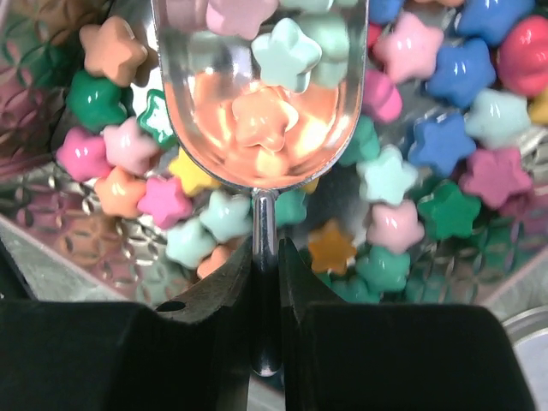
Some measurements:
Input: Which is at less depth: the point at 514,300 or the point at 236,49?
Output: The point at 236,49
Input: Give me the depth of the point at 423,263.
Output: Approximately 14.8 centimetres
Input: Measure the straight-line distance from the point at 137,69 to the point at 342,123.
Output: Approximately 9.0 centimetres
